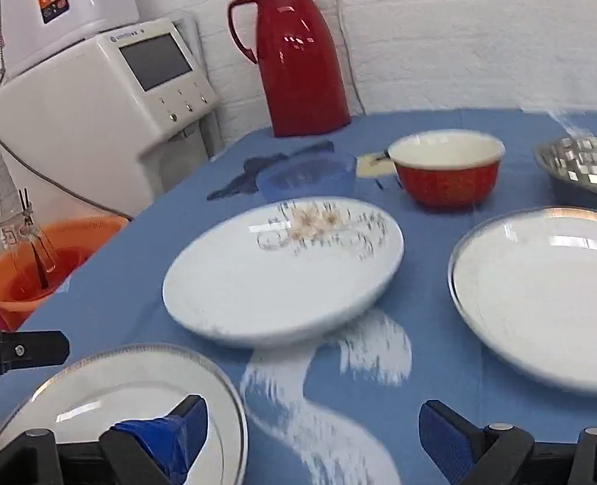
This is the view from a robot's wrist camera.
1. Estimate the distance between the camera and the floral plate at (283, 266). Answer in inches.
14.3in
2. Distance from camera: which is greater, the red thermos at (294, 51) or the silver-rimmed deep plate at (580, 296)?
the red thermos
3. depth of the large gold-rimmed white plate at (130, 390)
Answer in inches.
9.8in
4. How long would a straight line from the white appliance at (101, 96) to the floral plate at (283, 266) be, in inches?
20.7in
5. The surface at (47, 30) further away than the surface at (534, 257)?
yes
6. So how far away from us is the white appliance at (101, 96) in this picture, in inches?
26.5in
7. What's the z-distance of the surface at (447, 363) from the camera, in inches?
9.4in
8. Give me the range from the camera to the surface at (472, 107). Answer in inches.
28.8in
